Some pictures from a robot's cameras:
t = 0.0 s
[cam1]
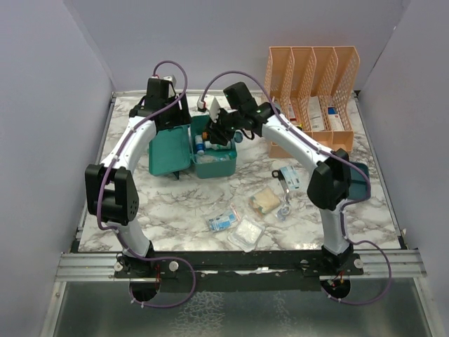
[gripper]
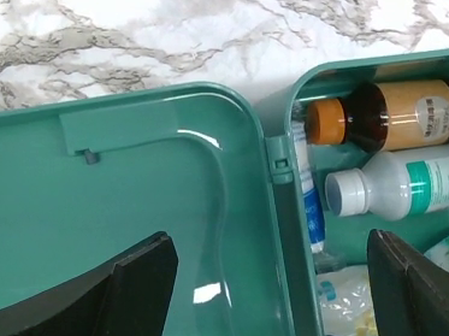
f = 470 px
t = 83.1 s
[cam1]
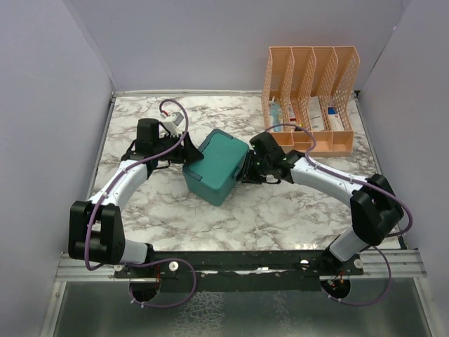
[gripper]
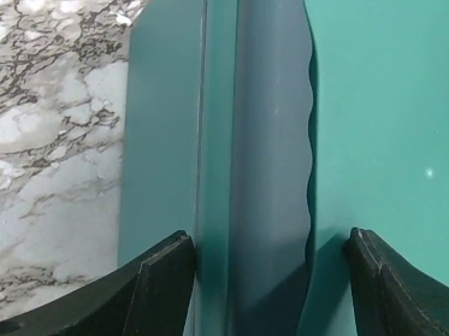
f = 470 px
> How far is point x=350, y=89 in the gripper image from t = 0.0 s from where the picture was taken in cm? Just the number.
29.0
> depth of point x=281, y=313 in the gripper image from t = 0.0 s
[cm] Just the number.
20.3
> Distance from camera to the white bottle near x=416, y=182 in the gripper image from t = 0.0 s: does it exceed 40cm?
Nope
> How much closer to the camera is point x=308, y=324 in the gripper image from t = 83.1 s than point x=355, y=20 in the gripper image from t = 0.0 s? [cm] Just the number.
18.3
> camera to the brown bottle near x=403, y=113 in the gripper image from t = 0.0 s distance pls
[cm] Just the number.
27.6
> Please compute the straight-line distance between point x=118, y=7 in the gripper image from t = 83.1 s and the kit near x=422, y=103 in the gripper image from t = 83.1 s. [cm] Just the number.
18.8
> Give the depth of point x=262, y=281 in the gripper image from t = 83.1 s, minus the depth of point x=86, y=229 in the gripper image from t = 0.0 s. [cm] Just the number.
-9.5
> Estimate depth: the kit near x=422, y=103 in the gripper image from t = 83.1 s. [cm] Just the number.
16.4
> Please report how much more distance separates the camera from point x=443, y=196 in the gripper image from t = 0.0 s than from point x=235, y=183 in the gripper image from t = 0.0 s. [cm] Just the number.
7.7
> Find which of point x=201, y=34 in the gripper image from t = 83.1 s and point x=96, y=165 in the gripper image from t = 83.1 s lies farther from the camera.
point x=96, y=165 in the gripper image from t = 83.1 s
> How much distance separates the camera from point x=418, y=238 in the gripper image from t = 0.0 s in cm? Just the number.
32.6
